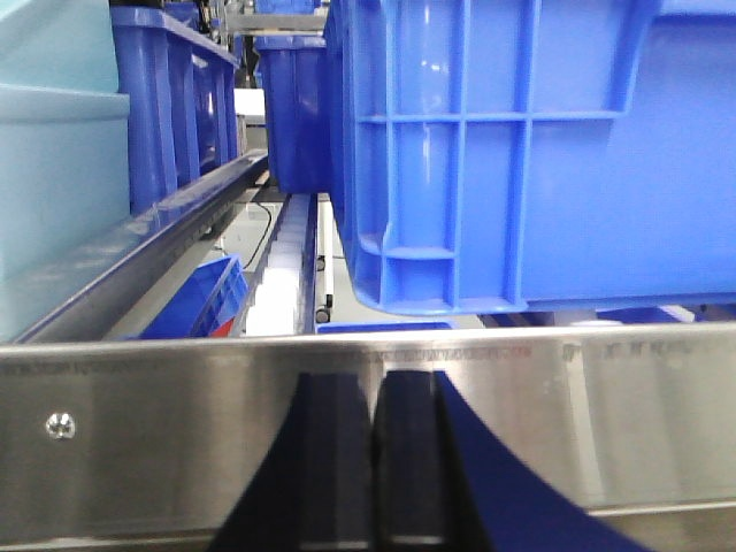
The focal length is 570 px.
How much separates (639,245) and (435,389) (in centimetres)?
19.8

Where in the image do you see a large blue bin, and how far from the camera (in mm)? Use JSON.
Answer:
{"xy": [518, 150], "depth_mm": 241}

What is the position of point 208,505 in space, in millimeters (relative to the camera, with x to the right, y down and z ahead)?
(-52, 81, 188)

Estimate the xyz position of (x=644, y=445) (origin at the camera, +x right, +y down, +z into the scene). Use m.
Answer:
(0.098, 0.067, 0.203)

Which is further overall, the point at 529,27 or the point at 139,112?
the point at 139,112

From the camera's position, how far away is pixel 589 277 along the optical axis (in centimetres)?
26.4

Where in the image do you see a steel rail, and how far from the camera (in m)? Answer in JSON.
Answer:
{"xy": [174, 426], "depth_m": 0.189}

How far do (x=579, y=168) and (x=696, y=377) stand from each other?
95 mm

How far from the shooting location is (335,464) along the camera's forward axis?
80 millimetres

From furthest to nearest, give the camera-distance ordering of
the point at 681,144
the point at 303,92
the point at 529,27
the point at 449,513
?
the point at 303,92, the point at 681,144, the point at 529,27, the point at 449,513

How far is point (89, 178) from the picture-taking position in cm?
38.1

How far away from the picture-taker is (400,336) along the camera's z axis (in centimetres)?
20.6

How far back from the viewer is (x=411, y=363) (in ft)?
0.67

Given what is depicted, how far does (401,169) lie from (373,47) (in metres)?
0.05

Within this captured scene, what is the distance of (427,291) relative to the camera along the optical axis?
10.02 inches

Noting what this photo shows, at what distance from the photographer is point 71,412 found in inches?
7.26

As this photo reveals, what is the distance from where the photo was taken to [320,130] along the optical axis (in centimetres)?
63.1

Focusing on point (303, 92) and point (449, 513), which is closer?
point (449, 513)

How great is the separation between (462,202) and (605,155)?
6.4 centimetres
